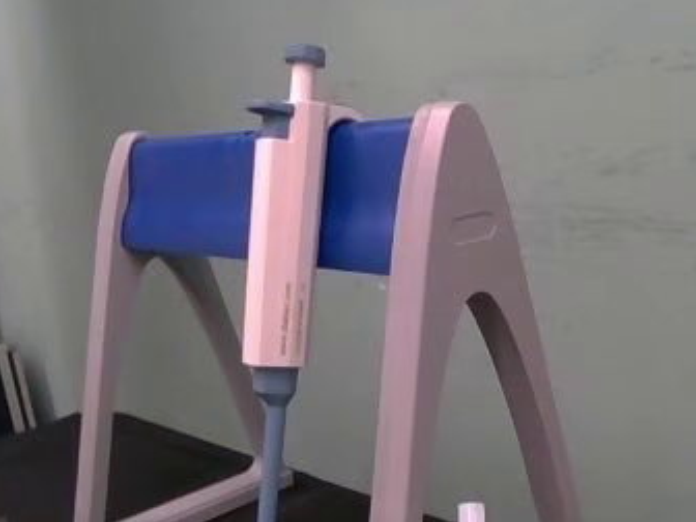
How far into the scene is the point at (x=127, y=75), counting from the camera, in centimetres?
124
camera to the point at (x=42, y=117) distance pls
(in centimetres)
145
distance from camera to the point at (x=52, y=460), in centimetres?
75
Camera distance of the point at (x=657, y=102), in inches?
26
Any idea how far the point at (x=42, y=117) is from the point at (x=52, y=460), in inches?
33
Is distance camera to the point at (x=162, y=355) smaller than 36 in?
nope
